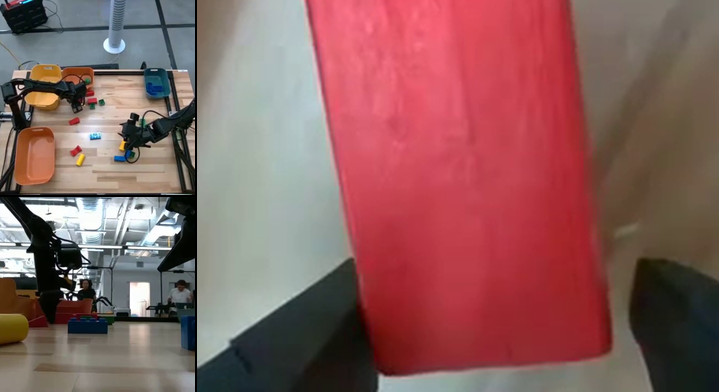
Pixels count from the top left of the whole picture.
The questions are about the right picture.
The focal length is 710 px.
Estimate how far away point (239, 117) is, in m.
0.116
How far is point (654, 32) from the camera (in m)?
0.104
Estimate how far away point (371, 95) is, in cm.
8.1
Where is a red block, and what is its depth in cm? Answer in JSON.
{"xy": [449, 95], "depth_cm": 8.0}
